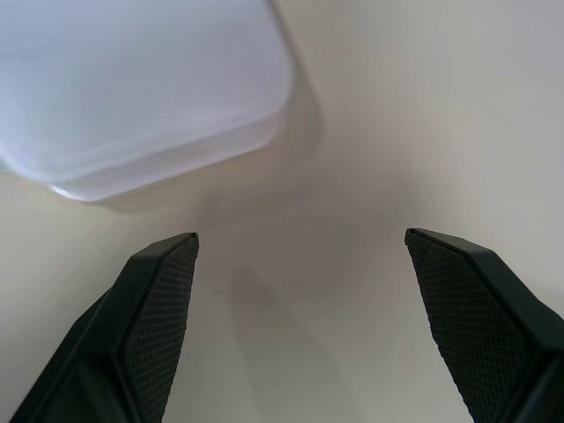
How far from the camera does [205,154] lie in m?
0.11

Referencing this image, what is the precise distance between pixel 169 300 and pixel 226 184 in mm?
51

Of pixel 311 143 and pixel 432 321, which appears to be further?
pixel 311 143

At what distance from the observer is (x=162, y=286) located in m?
0.07

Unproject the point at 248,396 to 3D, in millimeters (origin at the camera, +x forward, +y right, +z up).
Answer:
(98, -8, -52)

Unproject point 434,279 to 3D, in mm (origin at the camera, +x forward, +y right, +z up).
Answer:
(86, 39, -17)

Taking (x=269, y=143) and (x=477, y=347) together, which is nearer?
(x=477, y=347)

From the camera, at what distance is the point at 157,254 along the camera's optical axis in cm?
7.5

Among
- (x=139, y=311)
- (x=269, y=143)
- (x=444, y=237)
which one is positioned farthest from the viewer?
(x=269, y=143)

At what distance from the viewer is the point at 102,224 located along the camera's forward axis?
10.9 centimetres

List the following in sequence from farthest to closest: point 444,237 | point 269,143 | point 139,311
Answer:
point 269,143 > point 444,237 > point 139,311

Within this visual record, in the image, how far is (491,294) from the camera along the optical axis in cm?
6.3

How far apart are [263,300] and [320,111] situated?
72 mm

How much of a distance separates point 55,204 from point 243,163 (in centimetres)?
6.1

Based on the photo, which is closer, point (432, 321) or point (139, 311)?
point (139, 311)

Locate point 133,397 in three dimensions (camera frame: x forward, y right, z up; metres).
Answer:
(0.059, -0.025, -0.032)

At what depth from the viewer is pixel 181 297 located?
85 millimetres

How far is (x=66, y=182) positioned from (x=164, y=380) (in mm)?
69

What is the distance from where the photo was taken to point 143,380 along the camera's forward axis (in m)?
0.06

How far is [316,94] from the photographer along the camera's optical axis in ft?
0.43

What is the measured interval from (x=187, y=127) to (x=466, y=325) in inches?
3.51

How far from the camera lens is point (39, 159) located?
101 mm
